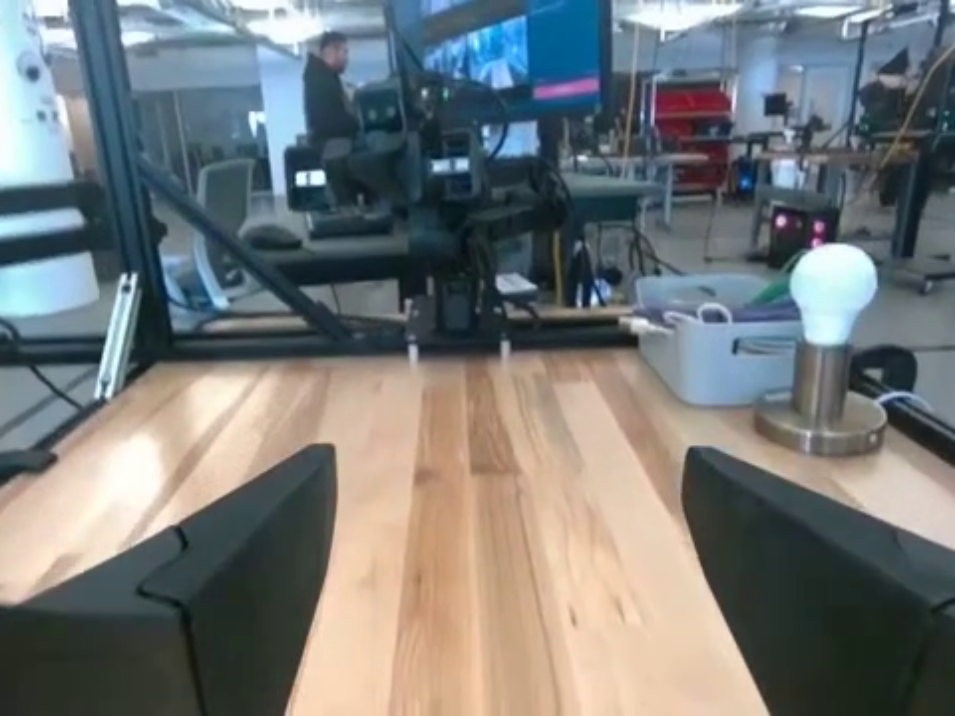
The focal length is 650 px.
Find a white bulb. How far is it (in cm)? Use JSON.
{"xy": [836, 275], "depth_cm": 48.6}
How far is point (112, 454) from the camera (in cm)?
54.2
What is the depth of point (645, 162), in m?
5.034
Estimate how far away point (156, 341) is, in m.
0.756
